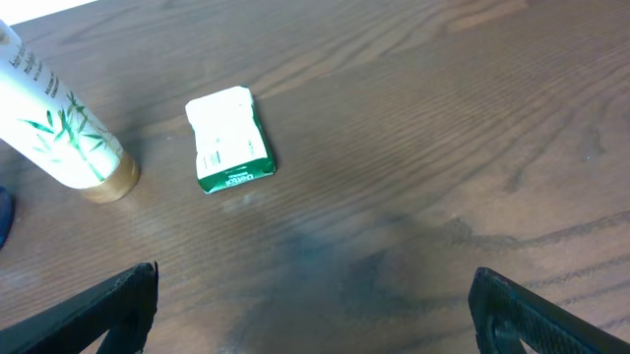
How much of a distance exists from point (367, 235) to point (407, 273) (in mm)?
35

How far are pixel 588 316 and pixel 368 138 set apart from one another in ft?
0.575

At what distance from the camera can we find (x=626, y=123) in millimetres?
241

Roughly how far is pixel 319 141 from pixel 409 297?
13.9 cm

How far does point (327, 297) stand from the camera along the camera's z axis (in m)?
0.196

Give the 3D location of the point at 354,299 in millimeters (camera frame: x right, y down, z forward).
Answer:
(26, 75, 194)

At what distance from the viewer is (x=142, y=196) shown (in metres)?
0.258

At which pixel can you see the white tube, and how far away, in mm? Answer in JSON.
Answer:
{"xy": [54, 129], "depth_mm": 195}

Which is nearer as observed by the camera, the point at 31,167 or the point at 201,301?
the point at 201,301

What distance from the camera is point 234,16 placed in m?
0.406

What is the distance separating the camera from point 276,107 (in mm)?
298

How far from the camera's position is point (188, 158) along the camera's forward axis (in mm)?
275

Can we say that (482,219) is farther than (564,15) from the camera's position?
No

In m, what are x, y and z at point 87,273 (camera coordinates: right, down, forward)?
(-0.160, 0.070, 0.224)

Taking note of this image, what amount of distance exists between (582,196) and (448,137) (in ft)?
0.312

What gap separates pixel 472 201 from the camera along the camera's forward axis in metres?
0.221

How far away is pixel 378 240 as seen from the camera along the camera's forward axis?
8.38 inches

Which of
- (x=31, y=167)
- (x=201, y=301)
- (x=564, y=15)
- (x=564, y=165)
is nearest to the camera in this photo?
(x=201, y=301)
